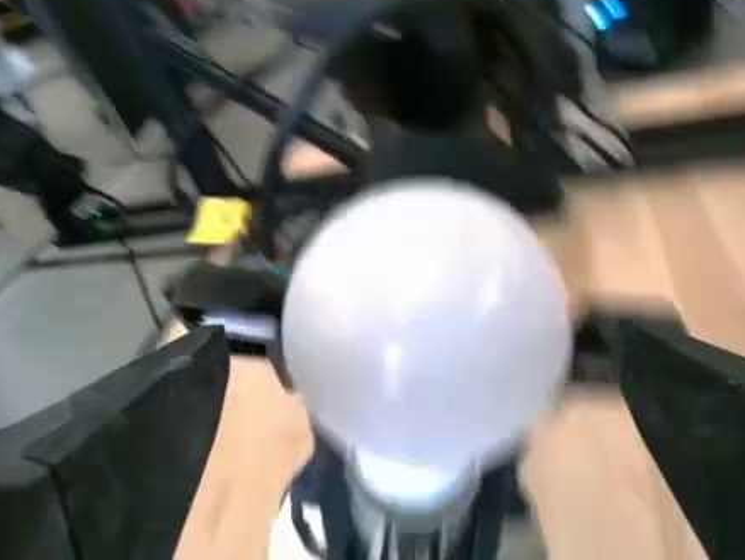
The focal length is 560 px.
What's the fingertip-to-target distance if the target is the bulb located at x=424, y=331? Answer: That's about 0.009 metres.
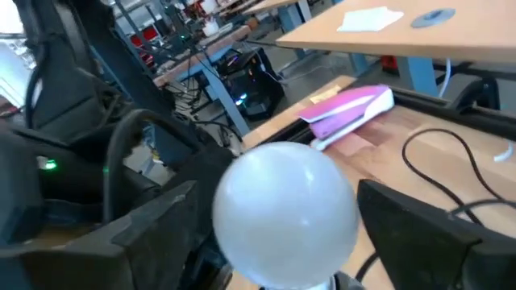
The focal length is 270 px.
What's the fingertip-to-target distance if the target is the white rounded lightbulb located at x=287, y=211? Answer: That's about 0.020 metres.
